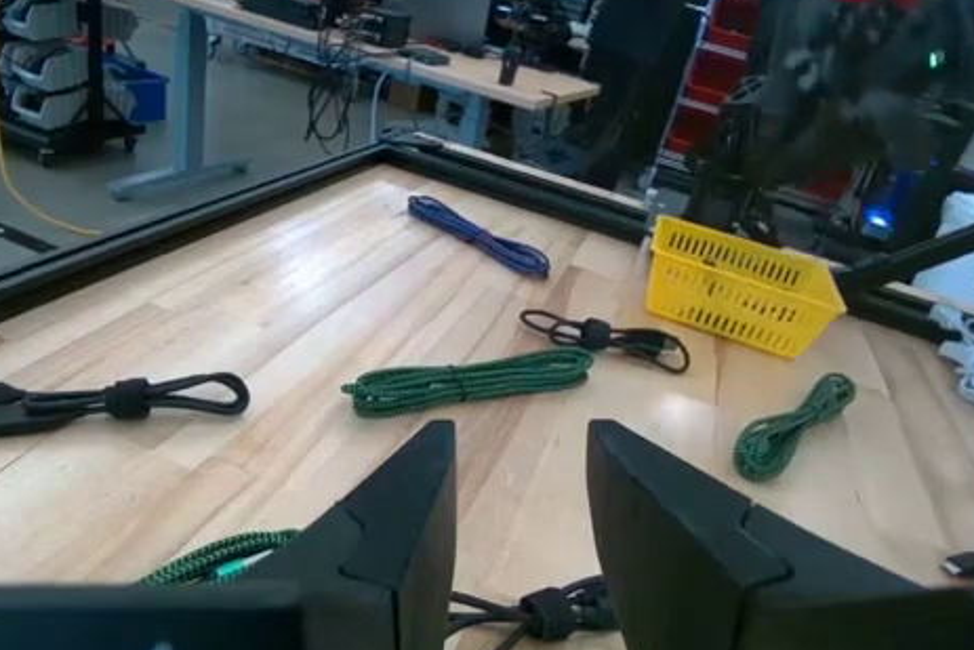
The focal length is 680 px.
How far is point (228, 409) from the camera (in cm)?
33.9
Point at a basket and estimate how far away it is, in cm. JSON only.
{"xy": [749, 291], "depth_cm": 52.9}
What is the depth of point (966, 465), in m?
0.46
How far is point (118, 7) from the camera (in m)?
2.82
